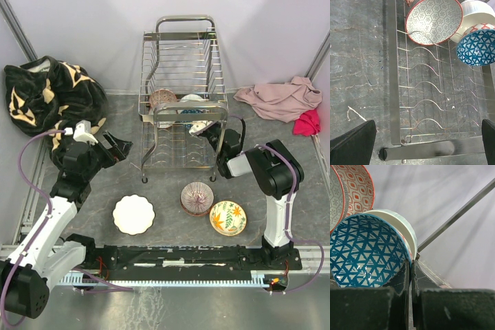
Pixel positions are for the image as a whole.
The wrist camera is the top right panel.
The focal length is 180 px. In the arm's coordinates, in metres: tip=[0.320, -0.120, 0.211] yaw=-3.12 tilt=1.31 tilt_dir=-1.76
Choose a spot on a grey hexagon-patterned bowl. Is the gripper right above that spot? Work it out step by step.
Grey hexagon-patterned bowl: pixel (432, 18)
Spot straight below the gripper: (353, 145)
Offset right in the image ≈ 0.111 m
Offset up in the image ≈ 0.274 m
Image right, in the arm's axes = (cos(yaw), sin(yaw)) = (cos(-3.12), sin(-3.12)) = (-1.000, -0.022)
Image up, in the arm's axes = (-sin(yaw), cos(yaw)) = (0.022, -1.000)
Move = offset right × image right + offset up × image up = 0.111 × (-1.000, -0.022) + 0.274 × (0.022, -1.000) = (-0.105, -0.276) m
Target = tip + move = (0.320, -0.120) + (-0.105, -0.276) = (0.215, -0.396) m
Length of the move = √((-0.105)² + (-0.276)²) = 0.295 m
Lined up (within 0.02 m)? 0.295 ≥ 0.02, so no
